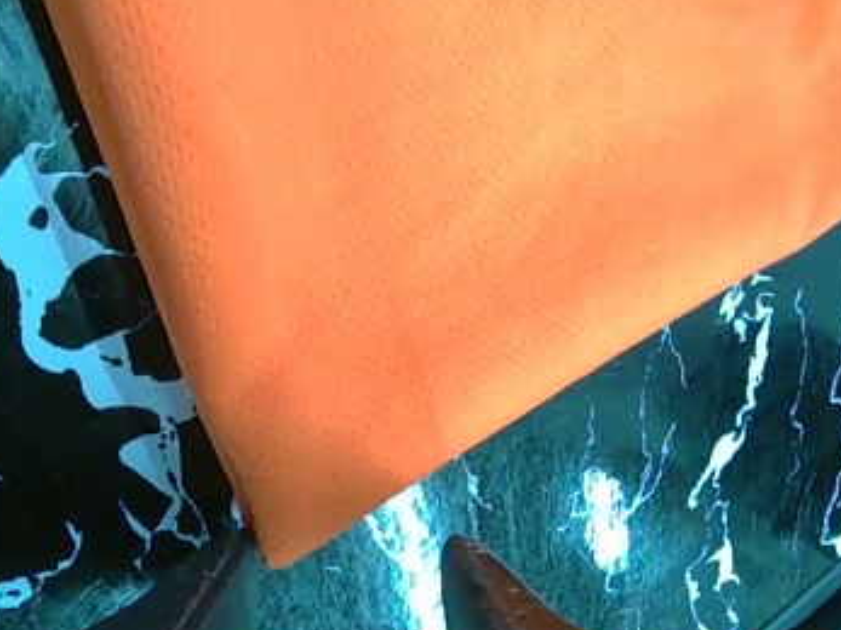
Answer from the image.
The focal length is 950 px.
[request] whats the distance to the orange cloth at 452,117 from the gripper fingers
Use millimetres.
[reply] Something like 69mm.
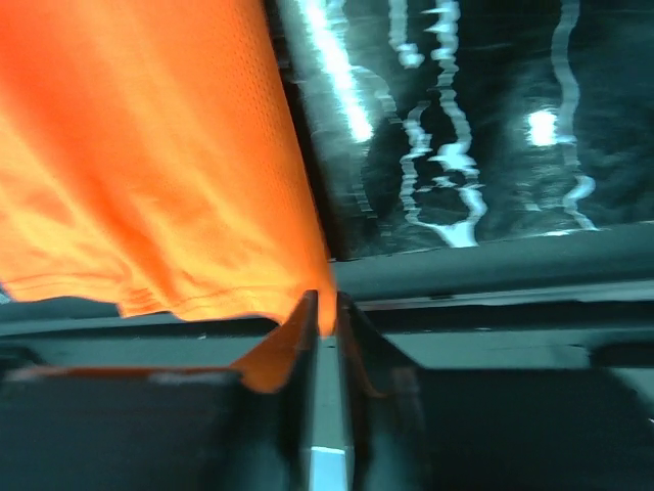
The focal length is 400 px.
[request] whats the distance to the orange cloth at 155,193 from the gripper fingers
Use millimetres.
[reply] Something like 79mm.
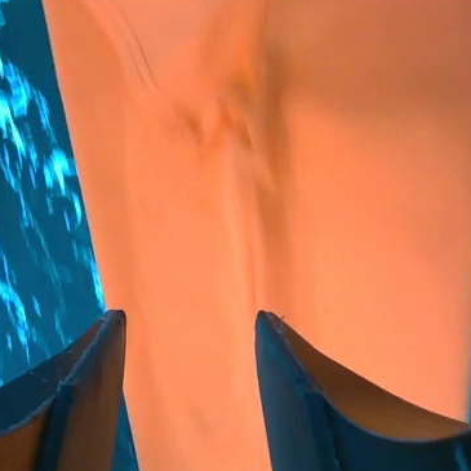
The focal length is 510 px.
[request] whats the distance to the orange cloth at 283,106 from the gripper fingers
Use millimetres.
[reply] Something like 118mm.
